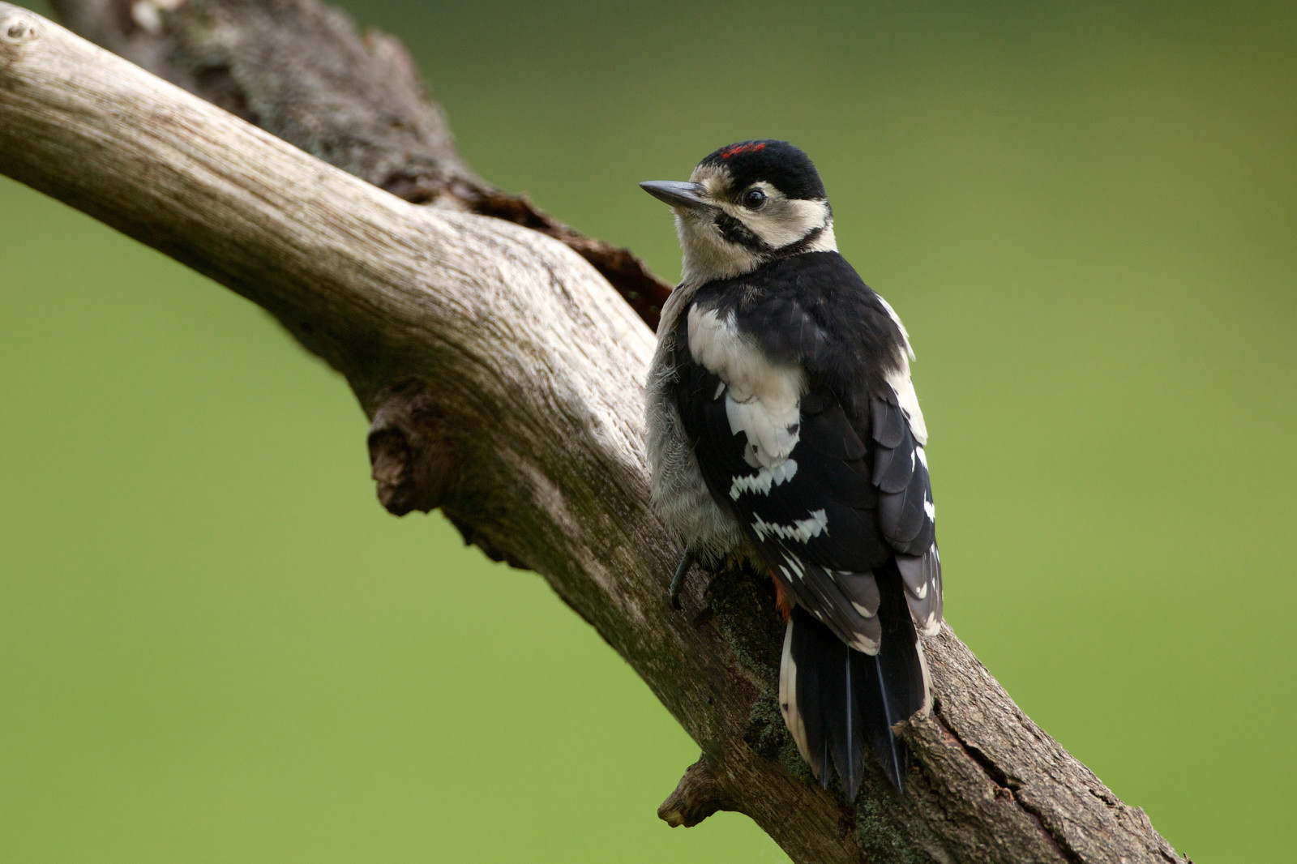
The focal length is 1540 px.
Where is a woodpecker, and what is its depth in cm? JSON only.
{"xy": [797, 451], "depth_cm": 45.2}
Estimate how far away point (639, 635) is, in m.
0.50
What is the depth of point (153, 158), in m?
0.55
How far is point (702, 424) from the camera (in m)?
0.47
